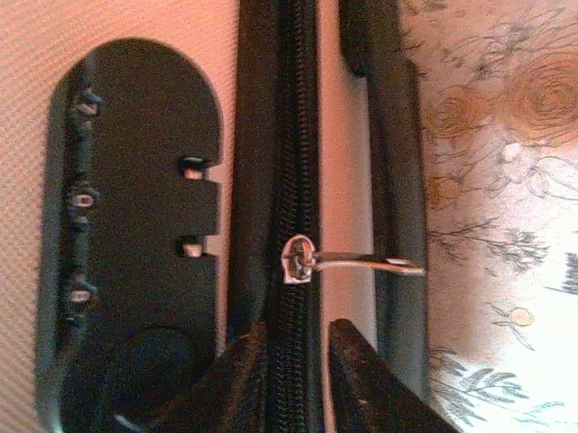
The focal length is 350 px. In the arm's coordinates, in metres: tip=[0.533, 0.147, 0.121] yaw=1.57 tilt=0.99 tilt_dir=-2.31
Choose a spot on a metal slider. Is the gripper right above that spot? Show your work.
Metal slider: pixel (302, 259)
Going straight down, the gripper lands at: (297, 337)
Gap right in the picture ≈ -0.003 m
Gap up in the picture ≈ 0.022 m
Picture right, in the arm's axes = (cos(yaw), sin(yaw)) = (cos(1.57), sin(1.57)) = (0.001, 1.000)
Picture up, in the arm's axes = (-sin(yaw), cos(yaw)) = (-1.000, 0.001)
Move = gap right · picture right + gap up · picture up = -0.003 · (0.001, 1.000) + 0.022 · (-1.000, 0.001) = (-0.022, -0.003) m
Target = tip + move = (0.533, 0.147) + (-0.022, -0.003) = (0.511, 0.144) m
Length of the move = √((-0.022)² + (-0.003)²) = 0.022 m
Lined up (within 0.02 m)? 0.022 ≥ 0.02, so no
